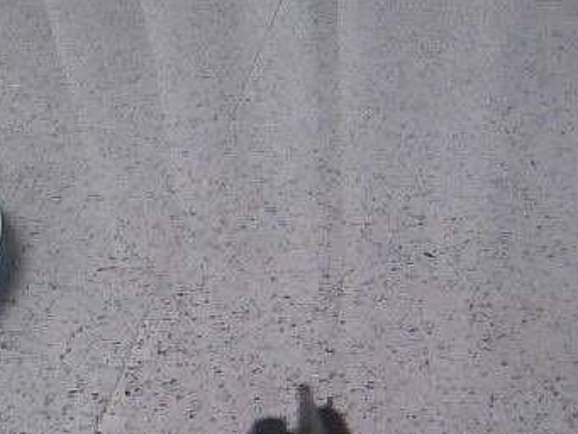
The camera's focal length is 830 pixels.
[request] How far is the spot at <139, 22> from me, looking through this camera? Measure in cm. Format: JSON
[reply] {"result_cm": 63.5}
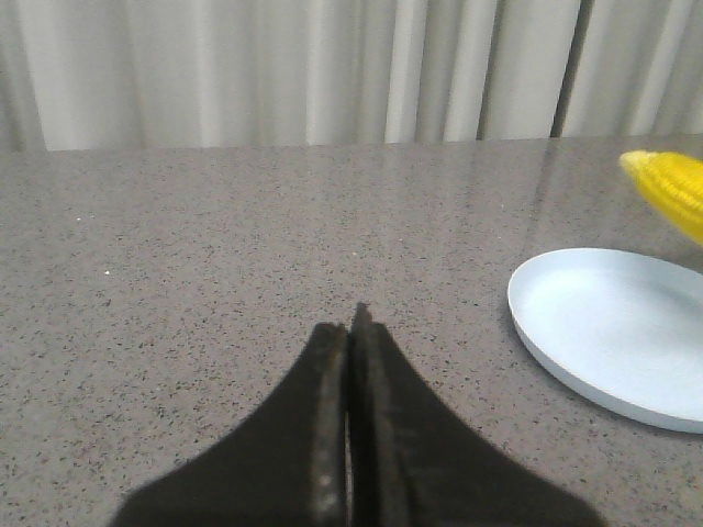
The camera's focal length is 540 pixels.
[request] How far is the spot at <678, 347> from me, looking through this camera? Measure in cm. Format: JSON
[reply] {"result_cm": 37.1}
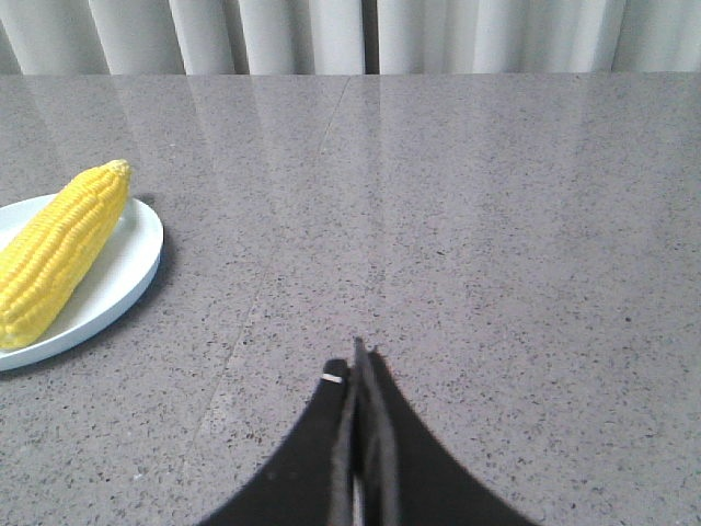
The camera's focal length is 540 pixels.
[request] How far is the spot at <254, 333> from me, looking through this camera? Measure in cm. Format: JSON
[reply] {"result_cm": 33.9}
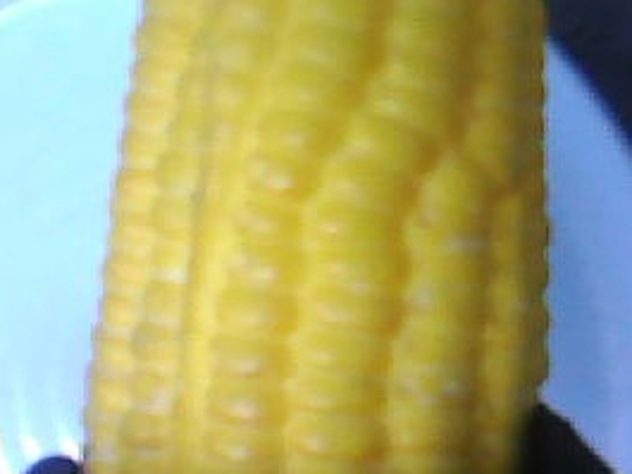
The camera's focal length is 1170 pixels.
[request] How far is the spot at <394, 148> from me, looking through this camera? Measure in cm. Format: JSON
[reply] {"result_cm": 10.6}
